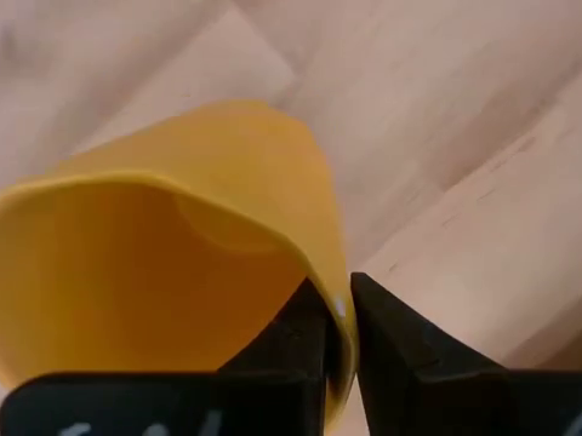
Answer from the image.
- Find the distance between pixel (187, 264) and the camera. Use millimeters.
- ~152 millimetres
- delta depth pixel (70, 90) vs pixel (358, 311)? Use millimeters.
- ~85 millimetres
- Is the gap between the camera and pixel (421, 118) smaller than 100 millimetres?
- no
